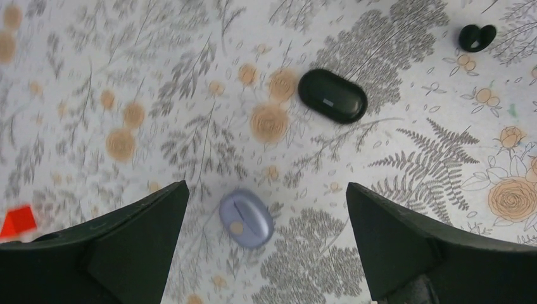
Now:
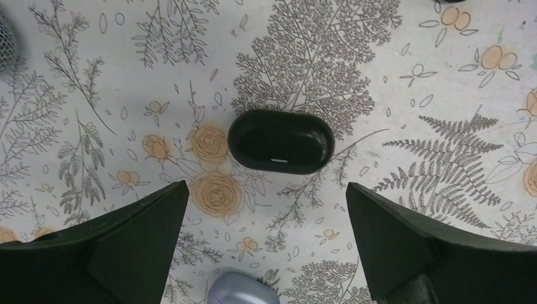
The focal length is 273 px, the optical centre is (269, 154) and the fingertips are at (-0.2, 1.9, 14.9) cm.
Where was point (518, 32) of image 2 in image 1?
[503, 85]
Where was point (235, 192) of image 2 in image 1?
[283, 126]
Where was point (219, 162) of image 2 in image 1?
[282, 100]
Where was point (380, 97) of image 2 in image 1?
[405, 95]
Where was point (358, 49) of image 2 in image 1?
[401, 59]
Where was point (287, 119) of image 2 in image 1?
[344, 84]
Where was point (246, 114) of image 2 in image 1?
[317, 71]
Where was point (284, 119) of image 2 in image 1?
[342, 83]
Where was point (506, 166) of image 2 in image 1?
[478, 179]
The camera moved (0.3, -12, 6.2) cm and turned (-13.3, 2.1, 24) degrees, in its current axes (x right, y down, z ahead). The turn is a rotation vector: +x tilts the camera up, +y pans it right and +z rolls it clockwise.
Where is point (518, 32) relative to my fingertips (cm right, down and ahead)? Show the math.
Same point in image 1: (503, 85)
Lens distortion: small
Corrected for the turn = (503, 85) rotated by (13.3, -2.1, -24) degrees = (450, -84)
Disparity in y = -84 - 32 = -116 px
Pixels from centre = -84 - 154 = -238 px
Depth = (focal length × move down - pixels from centre × move ahead) / disparity = (273 × (-12) - (-238) × 6.2) / (-116) = (-3276 - (-1475.6)) / (-116) = -1800.4 / (-116) = 15.5 cm
Right of the camera ≈ 14.3 cm
Down from the camera ≈ -7.0 cm
Offset = (right, down, depth) - fingertips = (14.3, -7.0, 15.5) - (-0.2, 1.9, 14.9) = (14.5, -8.9, 0.6) cm
Between the fingers? no
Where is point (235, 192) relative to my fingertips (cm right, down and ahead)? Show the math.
Same point in image 1: (283, 126)
Lens distortion: small
Corrected for the turn = (283, 126) rotated by (13.3, -2.1, -24) degrees = (247, 60)
Disparity in y = 60 - 192 = -132 px
Pixels from centre = 60 - 154 = -94 px
Depth = (focal length × move down - pixels from centre × move ahead) / disparity = (273 × (-12) - (-94) × 6.2) / (-132) = (-3276 - (-582.8)) / (-132) = -2693.2 / (-132) = 20.4 cm
Right of the camera = (x - centre x) × depth / focal length = (235 - 269) × 20.4 / 273 = -2.5 cm
Down from the camera = (y - centre y) × depth / focal length = (192 - 154) × 20.4 / 273 = 2.8 cm
Offset = (right, down, depth) - fingertips = (-2.5, 2.8, 20.4) - (-0.2, 1.9, 14.9) = (-2.3, 0.9, 5.5) cm
Between the fingers? no
